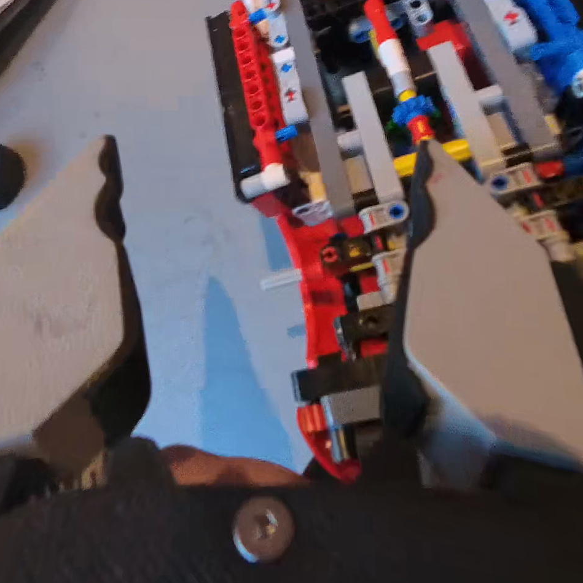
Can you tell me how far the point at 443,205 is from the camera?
0.333ft

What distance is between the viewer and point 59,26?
0.978ft

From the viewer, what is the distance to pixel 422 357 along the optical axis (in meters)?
0.076

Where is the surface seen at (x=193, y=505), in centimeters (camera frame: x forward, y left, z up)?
(5.7, 1.0, -2.1)

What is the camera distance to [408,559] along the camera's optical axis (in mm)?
55

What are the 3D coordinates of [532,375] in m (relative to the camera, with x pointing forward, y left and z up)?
(0.075, -0.033, -0.010)

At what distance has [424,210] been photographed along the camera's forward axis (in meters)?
0.103

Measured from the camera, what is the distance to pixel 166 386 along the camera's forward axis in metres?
0.253

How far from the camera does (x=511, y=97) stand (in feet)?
0.506

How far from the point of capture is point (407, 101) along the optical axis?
0.163 m

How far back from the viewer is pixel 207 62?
26.6 centimetres
